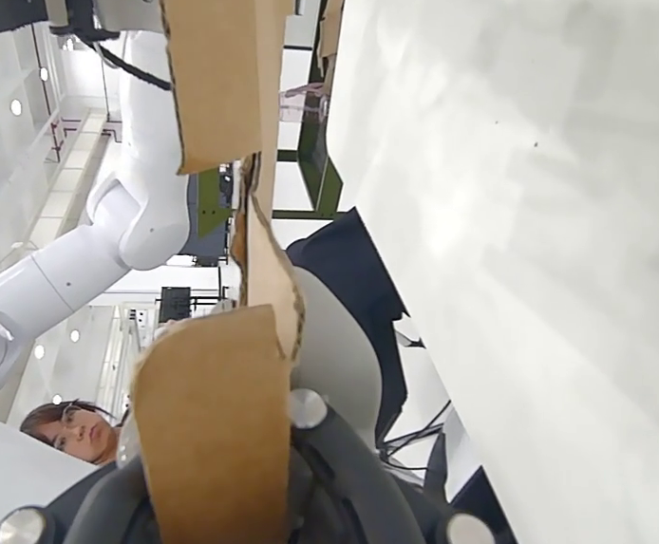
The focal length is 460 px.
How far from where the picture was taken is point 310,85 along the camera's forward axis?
1.110m

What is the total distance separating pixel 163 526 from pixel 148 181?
0.486 m

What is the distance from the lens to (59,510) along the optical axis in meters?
0.069

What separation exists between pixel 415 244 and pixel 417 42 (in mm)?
163

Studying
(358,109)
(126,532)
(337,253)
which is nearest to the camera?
(126,532)

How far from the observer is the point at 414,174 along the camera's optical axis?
0.398m

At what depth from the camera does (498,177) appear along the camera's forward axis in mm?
292

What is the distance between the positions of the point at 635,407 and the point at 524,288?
8.8cm

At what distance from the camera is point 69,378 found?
4791 mm

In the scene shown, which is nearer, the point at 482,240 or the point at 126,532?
the point at 126,532

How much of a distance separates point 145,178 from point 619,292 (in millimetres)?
456

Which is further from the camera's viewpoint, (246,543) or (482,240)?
(482,240)

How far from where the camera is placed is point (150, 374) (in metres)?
0.065

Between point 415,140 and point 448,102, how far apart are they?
0.056 metres

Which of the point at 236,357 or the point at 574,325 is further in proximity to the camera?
the point at 574,325

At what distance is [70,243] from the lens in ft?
1.738

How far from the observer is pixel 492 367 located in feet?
0.985

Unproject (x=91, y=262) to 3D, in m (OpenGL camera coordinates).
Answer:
(-0.302, 0.014, -0.531)

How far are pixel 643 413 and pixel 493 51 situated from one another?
8.53 inches

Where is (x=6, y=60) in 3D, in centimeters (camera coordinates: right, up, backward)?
(-434.8, 289.0, -550.2)

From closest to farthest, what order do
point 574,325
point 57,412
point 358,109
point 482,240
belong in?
1. point 574,325
2. point 482,240
3. point 358,109
4. point 57,412

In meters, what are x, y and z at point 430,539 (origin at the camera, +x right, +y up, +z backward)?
(0.016, -0.043, -0.071)

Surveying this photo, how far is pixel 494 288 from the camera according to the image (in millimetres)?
298
